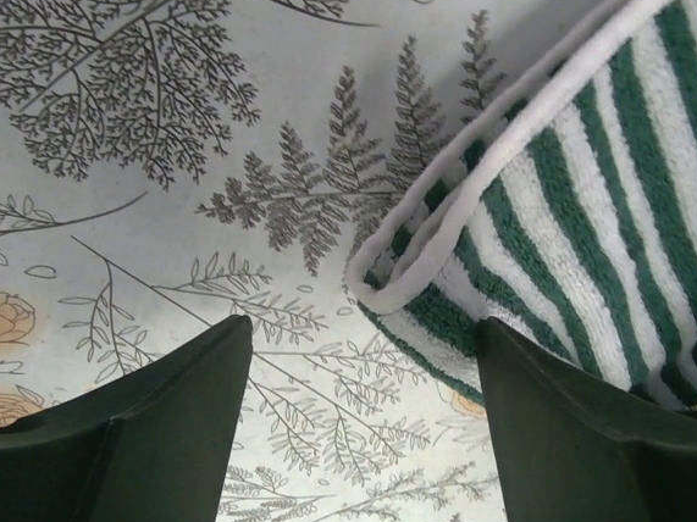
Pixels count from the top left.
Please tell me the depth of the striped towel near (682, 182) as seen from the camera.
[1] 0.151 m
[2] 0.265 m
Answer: 1
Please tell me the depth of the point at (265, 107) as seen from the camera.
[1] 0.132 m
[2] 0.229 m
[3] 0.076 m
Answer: 1
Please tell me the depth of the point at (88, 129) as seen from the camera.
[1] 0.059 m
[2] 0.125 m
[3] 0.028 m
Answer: 2
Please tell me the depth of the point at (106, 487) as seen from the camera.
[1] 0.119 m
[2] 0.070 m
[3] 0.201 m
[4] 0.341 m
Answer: 2
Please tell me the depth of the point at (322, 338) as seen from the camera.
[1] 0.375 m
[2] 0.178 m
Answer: 2
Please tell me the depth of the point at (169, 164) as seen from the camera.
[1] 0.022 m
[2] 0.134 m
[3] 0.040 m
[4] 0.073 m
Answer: 2
